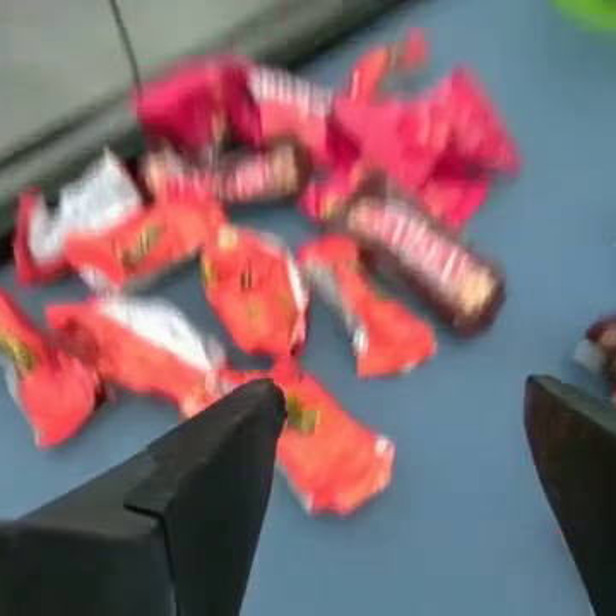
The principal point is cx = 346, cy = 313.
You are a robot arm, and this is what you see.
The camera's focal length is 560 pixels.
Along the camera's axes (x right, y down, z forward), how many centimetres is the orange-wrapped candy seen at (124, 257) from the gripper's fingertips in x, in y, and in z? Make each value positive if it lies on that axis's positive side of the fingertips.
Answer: (-10.5, -4.3, 12.7)
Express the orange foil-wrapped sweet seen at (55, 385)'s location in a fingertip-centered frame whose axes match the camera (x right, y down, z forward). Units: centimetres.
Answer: (-11.8, 0.8, 9.6)
